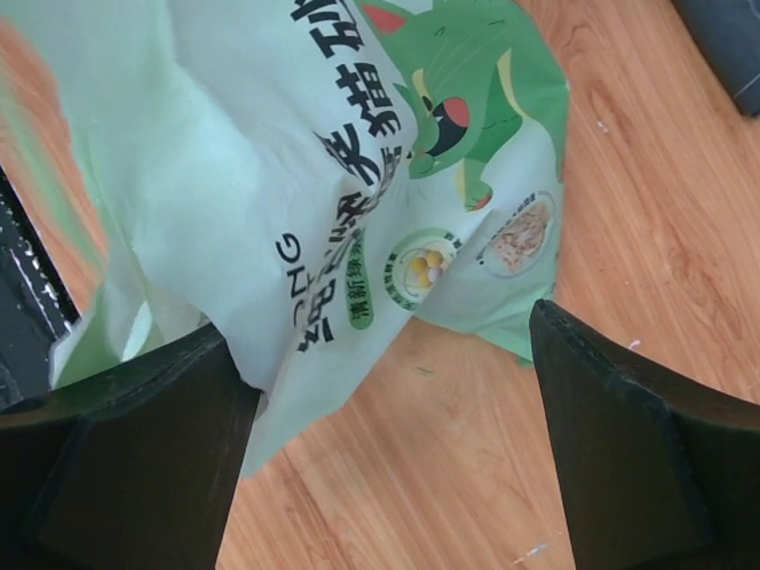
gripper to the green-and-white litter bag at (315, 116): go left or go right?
left
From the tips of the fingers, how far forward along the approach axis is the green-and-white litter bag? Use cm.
4.9
